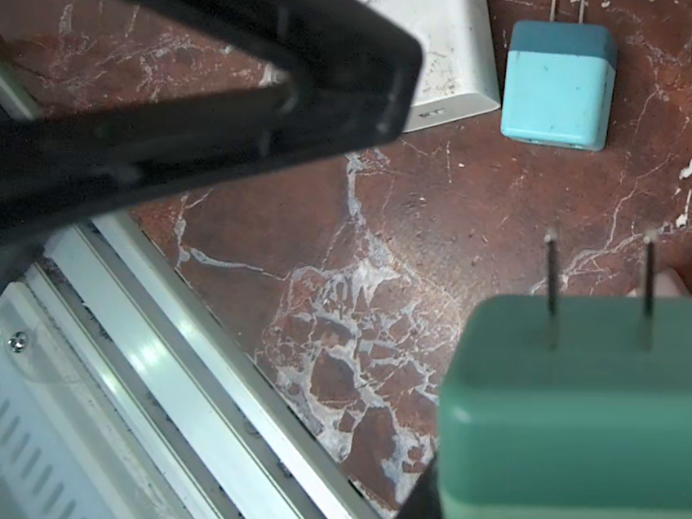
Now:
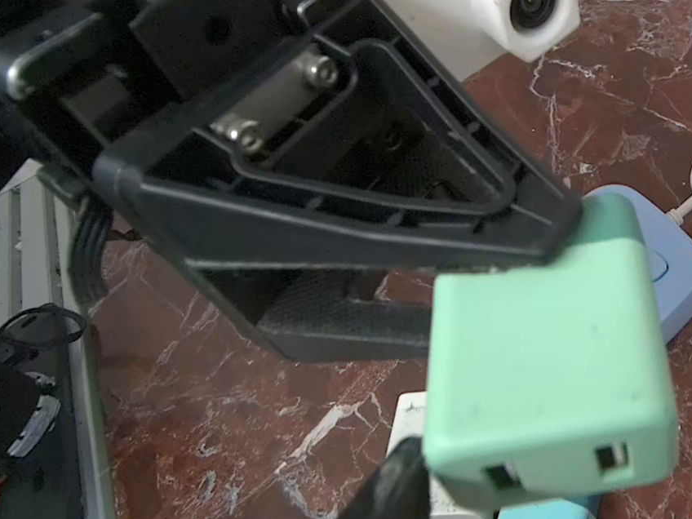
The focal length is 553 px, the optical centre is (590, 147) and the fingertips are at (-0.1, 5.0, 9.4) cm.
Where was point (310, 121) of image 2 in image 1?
out of view
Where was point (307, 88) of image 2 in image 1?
out of view
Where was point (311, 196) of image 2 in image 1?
out of view
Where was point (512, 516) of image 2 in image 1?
[522, 84]
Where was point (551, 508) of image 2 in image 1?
[564, 66]
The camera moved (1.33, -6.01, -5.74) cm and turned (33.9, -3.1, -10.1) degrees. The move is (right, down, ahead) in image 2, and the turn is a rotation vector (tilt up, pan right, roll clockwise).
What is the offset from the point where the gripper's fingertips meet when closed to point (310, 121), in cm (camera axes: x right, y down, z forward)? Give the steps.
In image 1: out of view, so can't triangulate
Depth: about 11.9 cm
Right of the camera = (x - centre x) * depth / focal length = (310 - 590) * 11.9 / 553 = -6.0 cm
Down from the camera = (y - centre y) * depth / focal length = (121 - 147) * 11.9 / 553 = -0.6 cm
From the fingertips = (right, down, depth) - fingertips = (-6.0, -0.6, 11.9) - (-0.1, 5.0, 9.4) = (-5.9, -5.6, 2.5) cm
Between the fingers? no
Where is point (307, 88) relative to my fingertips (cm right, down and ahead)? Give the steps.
In image 1: out of view, so can't triangulate
Depth: about 12.4 cm
Right of the camera = (x - centre x) * depth / focal length = (307 - 590) * 12.4 / 553 = -6.3 cm
Down from the camera = (y - centre y) * depth / focal length = (88 - 147) * 12.4 / 553 = -1.3 cm
From the fingertips = (right, down, depth) - fingertips = (-6.3, -1.3, 12.4) - (-0.1, 5.0, 9.4) = (-6.2, -6.3, 3.0) cm
Between the fingers? no
